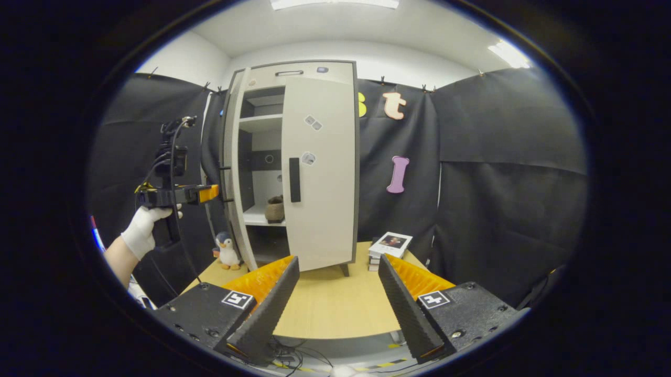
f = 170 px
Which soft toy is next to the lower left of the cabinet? A toy penguin
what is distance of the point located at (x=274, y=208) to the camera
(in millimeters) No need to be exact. about 589 millimeters
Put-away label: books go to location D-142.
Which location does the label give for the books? The label gives location D-142 for the books.
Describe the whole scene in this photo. A fisheye view shows a tall pale cabinet, partly open, standing on a light wooden surface with a toy penguin and a stack of books beside it. Black curtains with colourful letters hang behind it, and a white-gloved hand holds a device on the left. Two black and orange gripper jaws reach in from the bottom.
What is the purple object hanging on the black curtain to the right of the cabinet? It is a purple cut-out shaped like the letter I.
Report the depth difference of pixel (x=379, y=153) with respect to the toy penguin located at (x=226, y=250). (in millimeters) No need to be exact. about 508 millimeters
